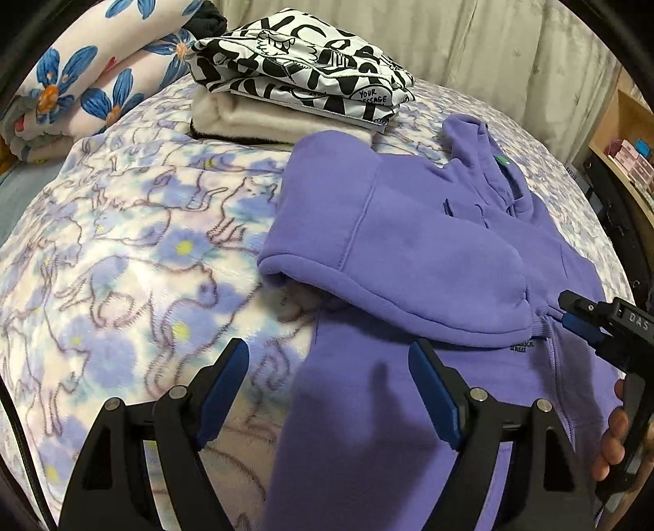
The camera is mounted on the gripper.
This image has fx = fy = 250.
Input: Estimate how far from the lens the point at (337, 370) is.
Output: Looking through the camera, the point at (337, 370) is about 14.2 cm away.
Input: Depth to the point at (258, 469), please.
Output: From where the picture was taken, the point at (258, 469) is about 10.9 cm away.
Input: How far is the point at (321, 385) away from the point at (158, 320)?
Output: The point at (158, 320) lies at a distance from the point at (321, 385) of about 12.0 cm.
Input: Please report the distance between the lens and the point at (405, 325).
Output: The distance between the camera and the point at (405, 325) comes out to 14.5 cm.
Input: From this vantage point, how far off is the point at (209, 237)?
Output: The image puts the point at (209, 237) at a depth of 19.2 cm.
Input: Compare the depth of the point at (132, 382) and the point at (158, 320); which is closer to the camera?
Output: From the camera's viewpoint, the closer of the point at (132, 382) and the point at (158, 320) is the point at (132, 382).
